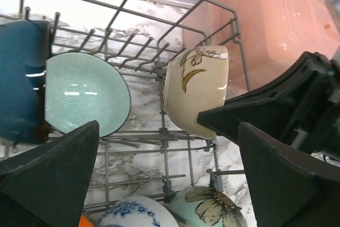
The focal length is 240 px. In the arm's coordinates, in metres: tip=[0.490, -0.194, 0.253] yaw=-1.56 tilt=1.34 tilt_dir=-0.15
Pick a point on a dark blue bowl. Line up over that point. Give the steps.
Dark blue bowl: at (8, 82)
Going straight down, the gripper lands at: (80, 168)
Offset right in the picture ≈ -0.094 m
Offset up in the picture ≈ 0.042 m
Picture right, in the arm's axes = (cos(yaw), sin(yaw)) = (cos(-1.56), sin(-1.56)) = (0.011, -1.000)
Picture up, in the arm's axes = (-sin(yaw), cos(yaw)) = (1.000, 0.011)
Move = offset right × picture right + offset up × picture up = -0.094 × (0.011, -1.000) + 0.042 × (1.000, 0.011) = (0.041, 0.094) m
Target = tip + move = (0.490, -0.194) + (0.041, 0.094) = (0.531, -0.100) m
Length of the move = √(0.041² + 0.094²) = 0.103 m
Already lined up (within 0.02 m)? 0.103 ≥ 0.02, so no
